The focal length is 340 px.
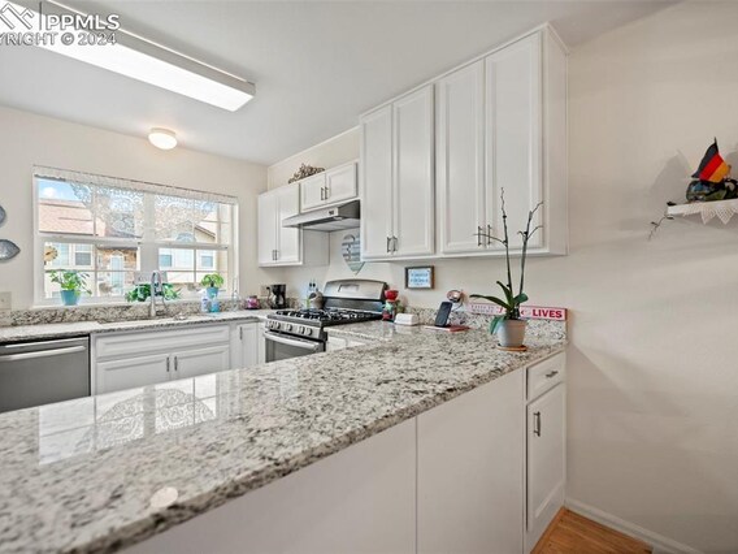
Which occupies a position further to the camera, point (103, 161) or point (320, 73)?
point (103, 161)

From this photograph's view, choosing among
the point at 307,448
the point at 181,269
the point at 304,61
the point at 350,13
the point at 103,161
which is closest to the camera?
the point at 307,448

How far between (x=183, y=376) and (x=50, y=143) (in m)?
2.17

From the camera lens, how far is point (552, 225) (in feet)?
5.72

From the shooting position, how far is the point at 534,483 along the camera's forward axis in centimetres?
156

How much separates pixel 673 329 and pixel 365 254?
5.93 feet

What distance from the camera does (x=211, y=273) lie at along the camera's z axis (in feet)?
12.5

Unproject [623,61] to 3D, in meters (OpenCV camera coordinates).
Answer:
(1.31, -1.10, 1.75)

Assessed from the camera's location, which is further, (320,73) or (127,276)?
(127,276)

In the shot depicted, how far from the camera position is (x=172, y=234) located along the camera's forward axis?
11.5ft

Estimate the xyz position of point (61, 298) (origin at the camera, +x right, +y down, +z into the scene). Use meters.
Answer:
(-2.57, 0.18, 2.90)

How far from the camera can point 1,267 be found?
2632 mm

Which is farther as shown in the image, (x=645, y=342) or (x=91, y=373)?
(x=91, y=373)

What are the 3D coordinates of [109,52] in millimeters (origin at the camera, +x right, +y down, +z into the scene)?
(-1410, -1220, 1886)

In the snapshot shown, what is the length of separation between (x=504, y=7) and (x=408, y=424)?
1.86m

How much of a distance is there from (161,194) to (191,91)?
1.46 metres

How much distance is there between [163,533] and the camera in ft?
1.85

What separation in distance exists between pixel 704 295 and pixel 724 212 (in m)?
0.38

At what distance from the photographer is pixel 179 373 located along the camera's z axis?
2.86 metres

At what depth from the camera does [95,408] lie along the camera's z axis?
853 millimetres

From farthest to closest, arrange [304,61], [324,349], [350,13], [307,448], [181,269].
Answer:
[181,269], [324,349], [304,61], [350,13], [307,448]

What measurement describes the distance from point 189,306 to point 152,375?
0.89 m

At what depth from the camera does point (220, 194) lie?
3747 mm
